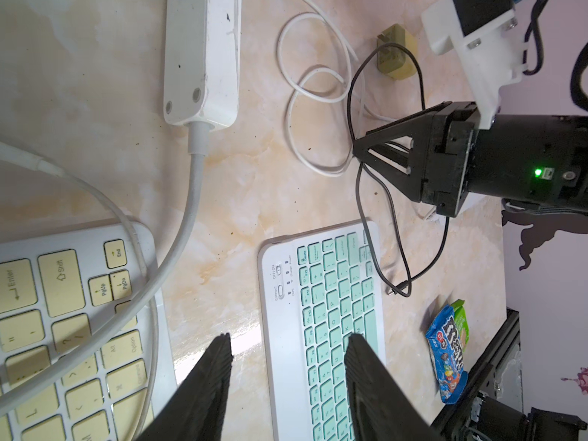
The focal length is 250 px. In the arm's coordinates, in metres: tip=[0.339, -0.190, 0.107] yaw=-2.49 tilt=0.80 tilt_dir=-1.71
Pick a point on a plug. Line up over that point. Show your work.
Plug: pixel (200, 93)
Going straight down, the gripper lands at: (203, 294)
Offset right in the image ≈ -0.017 m
Offset up in the image ≈ 0.108 m
Image right, in the arm's axes = (cos(yaw), sin(yaw)) = (cos(-2.49), sin(-2.49)) = (-0.795, -0.606)
Image up, in the arm's axes = (-sin(yaw), cos(yaw)) = (0.606, -0.795)
Move = offset right · image right + offset up · image up = -0.017 · (-0.795, -0.606) + 0.108 · (0.606, -0.795) = (0.079, -0.076) m
New position = tip + move = (0.339, -0.190) + (0.079, -0.076) = (0.418, -0.266) m
Distance to move = √(0.079² + (-0.076)²) = 0.110 m
Lined up to begin with (within 0.02 m)? 0.110 ≥ 0.02, so no
